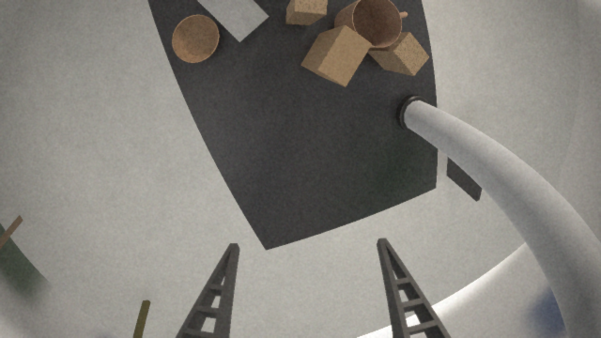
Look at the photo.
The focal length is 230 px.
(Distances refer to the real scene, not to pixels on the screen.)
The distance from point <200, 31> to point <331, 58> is 25cm.
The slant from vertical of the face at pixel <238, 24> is 90 deg.
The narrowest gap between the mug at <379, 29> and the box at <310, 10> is 5cm.
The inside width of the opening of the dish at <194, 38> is 8cm.
